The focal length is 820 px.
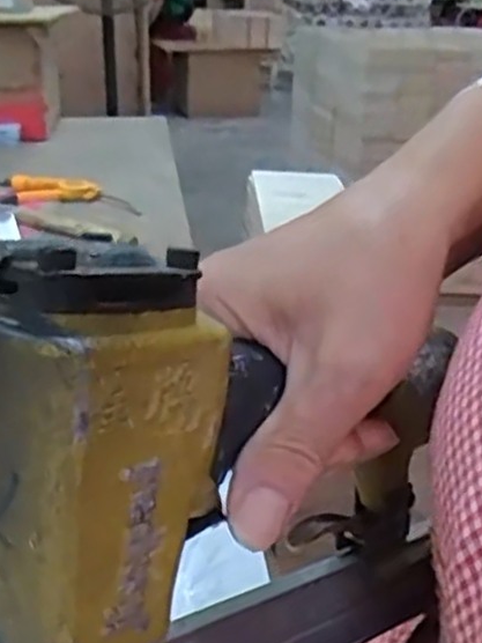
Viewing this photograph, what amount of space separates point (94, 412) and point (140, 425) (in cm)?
1.4

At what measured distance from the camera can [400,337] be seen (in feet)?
0.786

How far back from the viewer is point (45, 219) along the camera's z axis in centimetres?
102.9

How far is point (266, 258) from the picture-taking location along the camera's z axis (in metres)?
0.248

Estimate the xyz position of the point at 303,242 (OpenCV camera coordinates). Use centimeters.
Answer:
(1.9, -2.4, 25.1)

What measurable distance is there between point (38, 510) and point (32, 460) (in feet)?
0.038

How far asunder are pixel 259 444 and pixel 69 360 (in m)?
0.080

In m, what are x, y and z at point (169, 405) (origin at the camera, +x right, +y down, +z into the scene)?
(-0.017, 0.020, 0.192)

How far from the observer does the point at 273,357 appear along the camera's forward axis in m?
0.244

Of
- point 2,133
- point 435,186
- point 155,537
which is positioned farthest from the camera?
point 2,133

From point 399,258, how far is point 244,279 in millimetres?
47

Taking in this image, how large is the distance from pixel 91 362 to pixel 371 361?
91 millimetres

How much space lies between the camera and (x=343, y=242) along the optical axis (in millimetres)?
249

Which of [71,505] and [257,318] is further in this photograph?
[257,318]

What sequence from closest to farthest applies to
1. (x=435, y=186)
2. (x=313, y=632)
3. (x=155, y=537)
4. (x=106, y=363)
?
(x=106, y=363), (x=155, y=537), (x=435, y=186), (x=313, y=632)

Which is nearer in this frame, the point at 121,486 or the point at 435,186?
the point at 121,486

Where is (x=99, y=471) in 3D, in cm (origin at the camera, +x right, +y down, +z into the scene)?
(-3.2, 3.4, 18.1)

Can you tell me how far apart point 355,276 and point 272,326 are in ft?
0.094

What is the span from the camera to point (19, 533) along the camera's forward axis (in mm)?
181

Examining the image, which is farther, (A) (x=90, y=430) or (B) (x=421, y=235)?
(B) (x=421, y=235)

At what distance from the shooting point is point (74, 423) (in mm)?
174

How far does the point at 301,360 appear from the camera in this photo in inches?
9.45

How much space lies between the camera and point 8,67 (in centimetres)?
145.3
